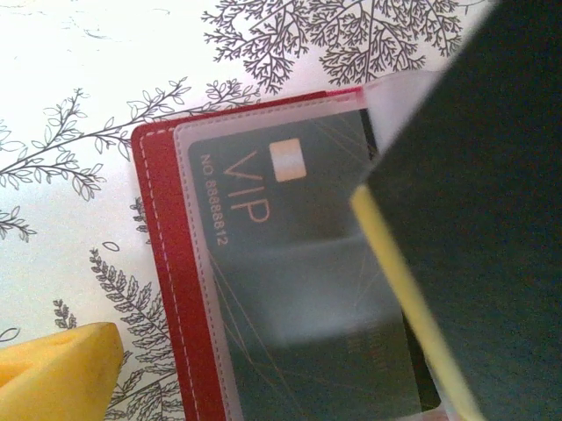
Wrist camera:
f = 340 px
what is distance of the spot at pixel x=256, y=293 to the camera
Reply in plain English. The camera is separated from the spot at pixel x=256, y=293 by 0.093 meters.
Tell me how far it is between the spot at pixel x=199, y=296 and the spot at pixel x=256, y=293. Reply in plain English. Measured in 3D, the distance from the spot at pixel x=199, y=296 to the spot at pixel x=256, y=293 is 0.016 meters.
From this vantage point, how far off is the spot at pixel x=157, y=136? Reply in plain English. The distance between the lens and the spot at pixel x=157, y=136 is 0.094 meters.
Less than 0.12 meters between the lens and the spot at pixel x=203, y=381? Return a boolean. True
